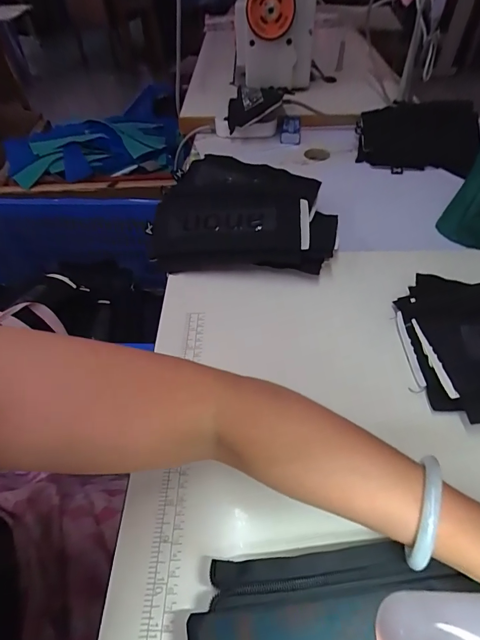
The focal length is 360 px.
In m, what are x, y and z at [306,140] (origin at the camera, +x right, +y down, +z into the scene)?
(0.143, -0.382, 0.773)

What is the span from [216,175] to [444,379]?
1.321ft

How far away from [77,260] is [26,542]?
64.3 centimetres

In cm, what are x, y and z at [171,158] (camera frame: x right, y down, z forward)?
(-17.7, -41.8, 93.8)

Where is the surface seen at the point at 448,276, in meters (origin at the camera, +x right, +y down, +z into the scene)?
(0.262, -0.055, 0.454)

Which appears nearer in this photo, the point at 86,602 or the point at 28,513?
the point at 86,602

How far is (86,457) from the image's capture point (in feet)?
0.700

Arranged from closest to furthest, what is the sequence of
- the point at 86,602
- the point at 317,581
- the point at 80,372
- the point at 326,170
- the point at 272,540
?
the point at 80,372 → the point at 317,581 → the point at 272,540 → the point at 86,602 → the point at 326,170

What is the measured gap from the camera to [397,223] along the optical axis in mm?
661

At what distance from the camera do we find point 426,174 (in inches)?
26.19

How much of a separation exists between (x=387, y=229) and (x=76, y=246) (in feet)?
2.250

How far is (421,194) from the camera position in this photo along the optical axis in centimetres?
65.8

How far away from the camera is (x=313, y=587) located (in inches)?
9.53

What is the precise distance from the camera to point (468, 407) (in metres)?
0.324

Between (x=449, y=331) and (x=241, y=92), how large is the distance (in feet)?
2.595

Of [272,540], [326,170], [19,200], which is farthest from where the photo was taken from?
[19,200]

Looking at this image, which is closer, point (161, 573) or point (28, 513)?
point (161, 573)

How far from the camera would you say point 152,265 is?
860mm

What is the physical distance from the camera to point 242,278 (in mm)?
452

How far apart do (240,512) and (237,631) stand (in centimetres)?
7.4

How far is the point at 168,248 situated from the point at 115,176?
1.791ft

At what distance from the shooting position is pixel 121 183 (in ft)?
2.851

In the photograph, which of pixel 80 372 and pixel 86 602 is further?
pixel 86 602
